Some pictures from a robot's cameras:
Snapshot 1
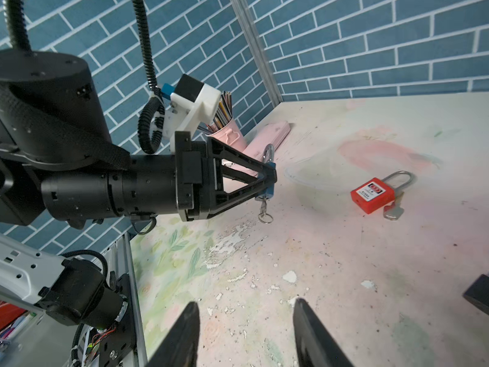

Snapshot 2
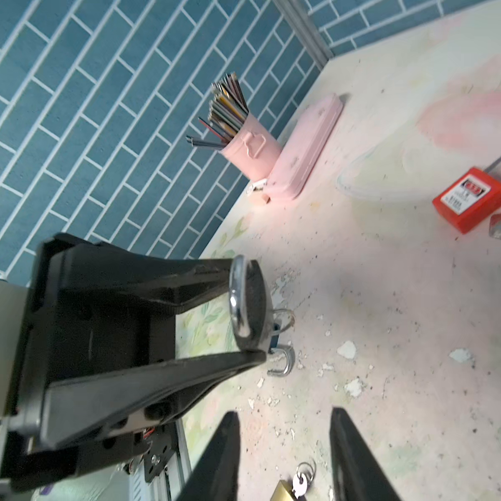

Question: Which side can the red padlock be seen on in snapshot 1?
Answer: right

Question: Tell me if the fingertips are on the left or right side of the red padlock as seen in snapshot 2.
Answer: left

